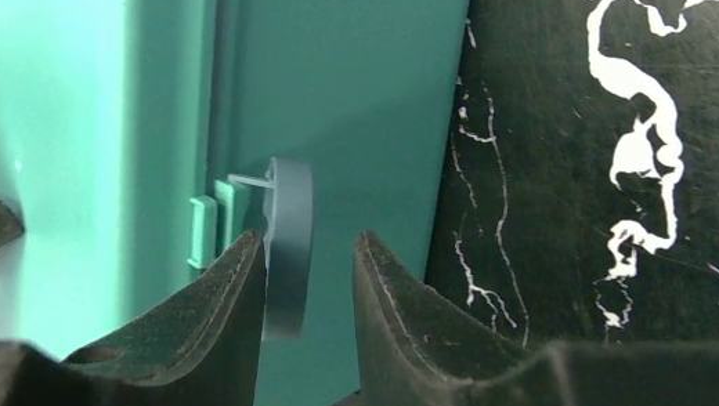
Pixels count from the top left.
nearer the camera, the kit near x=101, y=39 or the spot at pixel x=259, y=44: The kit near x=101, y=39.
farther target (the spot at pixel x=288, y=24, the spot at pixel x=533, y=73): The spot at pixel x=533, y=73.
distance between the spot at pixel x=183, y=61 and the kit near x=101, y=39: 20 millimeters.
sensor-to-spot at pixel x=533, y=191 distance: 238 millimeters.
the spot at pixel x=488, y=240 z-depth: 255 millimeters.
